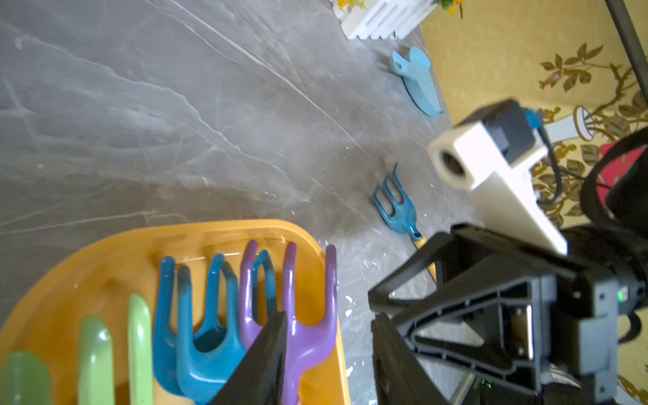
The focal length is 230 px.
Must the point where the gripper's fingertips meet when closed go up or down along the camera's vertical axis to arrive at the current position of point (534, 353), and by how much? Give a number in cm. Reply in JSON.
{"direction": "down", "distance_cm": 2.6}

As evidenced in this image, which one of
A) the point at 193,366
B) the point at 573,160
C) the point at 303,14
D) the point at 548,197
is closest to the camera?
the point at 193,366

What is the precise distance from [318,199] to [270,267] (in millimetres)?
98

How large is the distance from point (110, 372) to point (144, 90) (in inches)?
7.57

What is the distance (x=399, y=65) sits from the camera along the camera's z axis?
40.6 centimetres

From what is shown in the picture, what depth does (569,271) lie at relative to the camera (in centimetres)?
11.6

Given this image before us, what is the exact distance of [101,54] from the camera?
18.1 cm

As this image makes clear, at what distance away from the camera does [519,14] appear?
0.48 meters

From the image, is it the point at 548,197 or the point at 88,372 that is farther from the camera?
the point at 548,197

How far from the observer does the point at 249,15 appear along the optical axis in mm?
277

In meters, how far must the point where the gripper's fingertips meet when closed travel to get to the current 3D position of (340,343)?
0.10

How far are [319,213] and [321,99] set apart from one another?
0.15m

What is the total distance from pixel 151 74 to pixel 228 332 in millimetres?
214

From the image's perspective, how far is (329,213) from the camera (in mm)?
277

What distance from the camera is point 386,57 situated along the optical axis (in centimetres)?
44.7

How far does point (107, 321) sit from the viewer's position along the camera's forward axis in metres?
0.15

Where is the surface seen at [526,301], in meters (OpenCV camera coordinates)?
(0.102, 0.050, 0.114)

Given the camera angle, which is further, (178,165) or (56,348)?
(178,165)

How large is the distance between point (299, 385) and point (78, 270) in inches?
7.08

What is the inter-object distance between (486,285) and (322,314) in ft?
0.39

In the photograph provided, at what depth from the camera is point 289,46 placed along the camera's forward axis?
303 mm

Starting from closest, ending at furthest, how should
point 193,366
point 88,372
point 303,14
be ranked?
point 88,372 → point 193,366 → point 303,14

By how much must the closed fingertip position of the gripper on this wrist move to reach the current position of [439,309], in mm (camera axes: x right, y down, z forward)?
(63, 9, 31)

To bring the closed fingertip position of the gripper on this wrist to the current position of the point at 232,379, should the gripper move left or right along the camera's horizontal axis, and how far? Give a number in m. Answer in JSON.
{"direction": "left", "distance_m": 0.025}

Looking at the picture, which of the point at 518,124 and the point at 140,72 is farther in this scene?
the point at 140,72

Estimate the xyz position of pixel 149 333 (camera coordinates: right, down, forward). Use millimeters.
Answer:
(-115, 84, 147)

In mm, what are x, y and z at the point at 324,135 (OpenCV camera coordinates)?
(-1, -76, 301)
